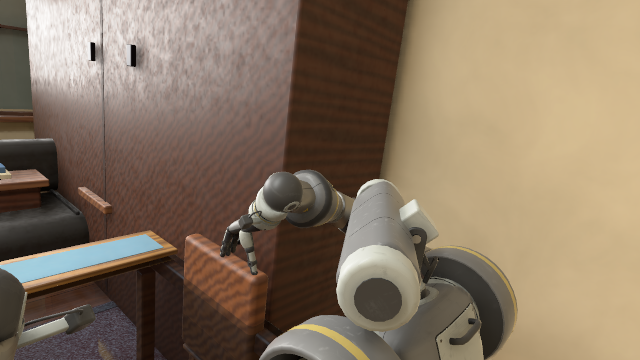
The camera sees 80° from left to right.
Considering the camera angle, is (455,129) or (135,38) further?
(135,38)

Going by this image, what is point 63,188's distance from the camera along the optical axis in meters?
2.785

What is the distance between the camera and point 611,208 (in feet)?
3.888

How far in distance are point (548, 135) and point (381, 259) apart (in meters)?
1.176

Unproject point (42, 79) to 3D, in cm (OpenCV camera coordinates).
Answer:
(-206.5, -74.8, 283.1)

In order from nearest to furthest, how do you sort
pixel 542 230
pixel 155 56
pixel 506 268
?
pixel 542 230, pixel 506 268, pixel 155 56

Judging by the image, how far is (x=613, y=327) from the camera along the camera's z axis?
1215 millimetres

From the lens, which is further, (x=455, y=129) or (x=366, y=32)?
(x=455, y=129)

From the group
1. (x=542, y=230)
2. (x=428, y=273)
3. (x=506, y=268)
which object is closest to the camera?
(x=428, y=273)

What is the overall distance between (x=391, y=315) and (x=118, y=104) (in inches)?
81.24

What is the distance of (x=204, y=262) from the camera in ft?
4.212

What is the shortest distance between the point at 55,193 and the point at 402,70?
8.613ft

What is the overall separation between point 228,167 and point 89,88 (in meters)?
1.395

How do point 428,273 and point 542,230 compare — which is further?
point 542,230

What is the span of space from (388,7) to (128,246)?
1372 mm

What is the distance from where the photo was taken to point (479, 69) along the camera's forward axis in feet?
4.578

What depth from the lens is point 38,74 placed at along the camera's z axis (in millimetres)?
2883

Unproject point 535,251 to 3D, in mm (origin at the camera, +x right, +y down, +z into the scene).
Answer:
(759, 252, 1339)

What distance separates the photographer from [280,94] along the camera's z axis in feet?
3.960

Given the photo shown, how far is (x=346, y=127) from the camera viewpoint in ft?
4.682

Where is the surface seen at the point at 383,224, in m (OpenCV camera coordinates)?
(0.074, 0.052, 0.443)

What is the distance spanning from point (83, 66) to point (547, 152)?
246.3 centimetres

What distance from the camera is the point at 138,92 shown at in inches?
72.56
